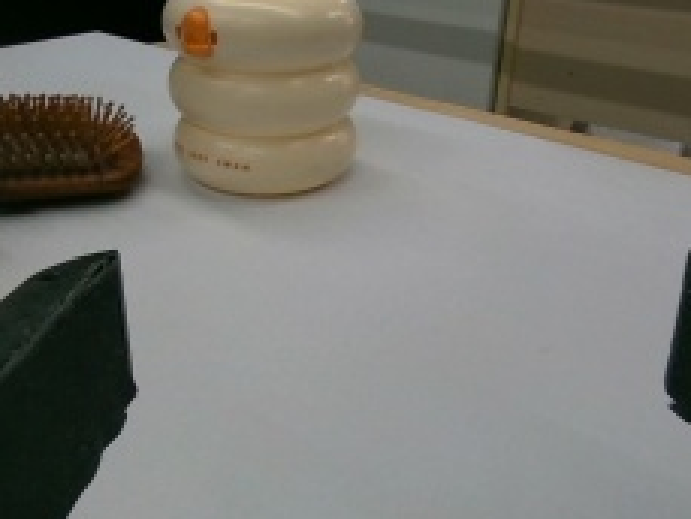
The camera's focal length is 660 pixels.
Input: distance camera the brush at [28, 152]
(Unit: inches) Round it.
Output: It's about 13 inches away.
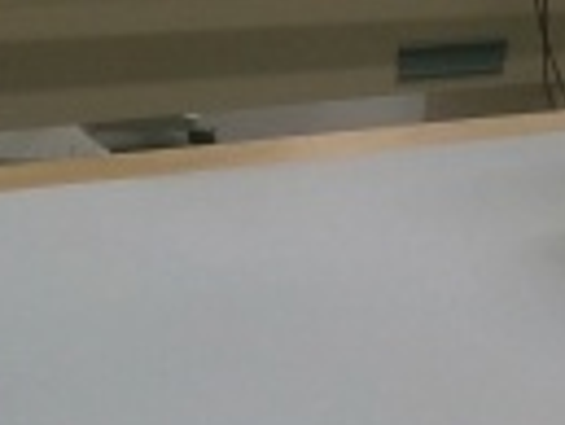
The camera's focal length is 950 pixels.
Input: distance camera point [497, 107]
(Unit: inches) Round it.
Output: It's about 68 inches away.
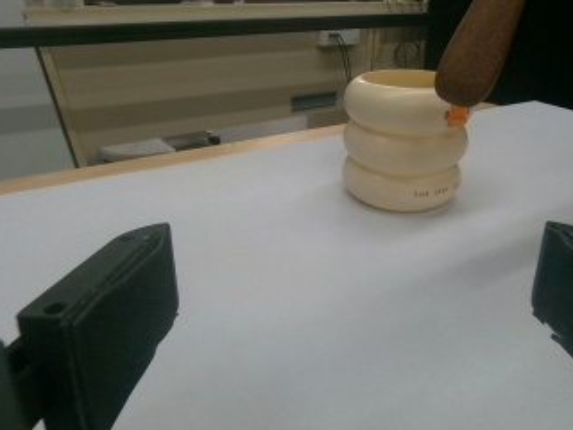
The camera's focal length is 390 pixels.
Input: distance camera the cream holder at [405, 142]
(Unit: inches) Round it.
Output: It's about 11 inches away.
